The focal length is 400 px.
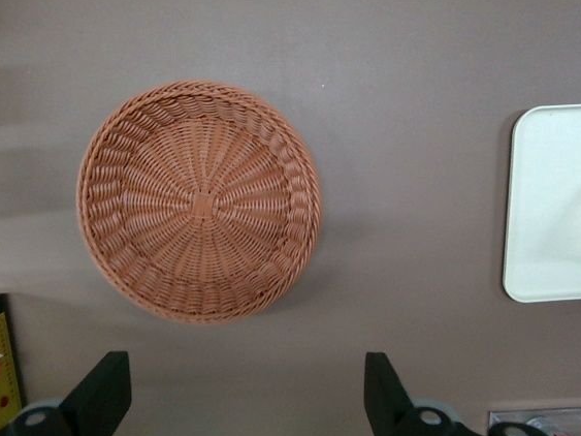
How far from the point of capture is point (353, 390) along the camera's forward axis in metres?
0.59

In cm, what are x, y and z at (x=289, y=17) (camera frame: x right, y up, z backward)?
(-0.2, 24.5, -49.5)

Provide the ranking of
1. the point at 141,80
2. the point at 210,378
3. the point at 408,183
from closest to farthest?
1. the point at 141,80
2. the point at 408,183
3. the point at 210,378

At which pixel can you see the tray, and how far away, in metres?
(555,215), 0.552 metres

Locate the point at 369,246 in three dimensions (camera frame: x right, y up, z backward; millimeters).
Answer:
(108, -39, -550)

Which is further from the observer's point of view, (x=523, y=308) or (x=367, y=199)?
(x=523, y=308)

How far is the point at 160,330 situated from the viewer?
1.834 ft

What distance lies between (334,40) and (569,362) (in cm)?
56.9

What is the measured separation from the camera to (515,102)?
0.53 meters

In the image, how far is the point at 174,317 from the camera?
1.637 feet

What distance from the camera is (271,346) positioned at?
0.57m

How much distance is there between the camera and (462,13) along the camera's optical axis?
1.652 feet

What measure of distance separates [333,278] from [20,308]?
0.44 metres

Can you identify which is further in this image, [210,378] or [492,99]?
[210,378]

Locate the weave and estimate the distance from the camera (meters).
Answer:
(197, 199), 0.514 meters

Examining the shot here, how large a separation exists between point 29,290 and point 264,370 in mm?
349

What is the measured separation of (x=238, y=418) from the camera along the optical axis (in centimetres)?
58.9

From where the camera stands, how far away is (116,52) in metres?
0.49

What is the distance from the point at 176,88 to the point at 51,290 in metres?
0.33
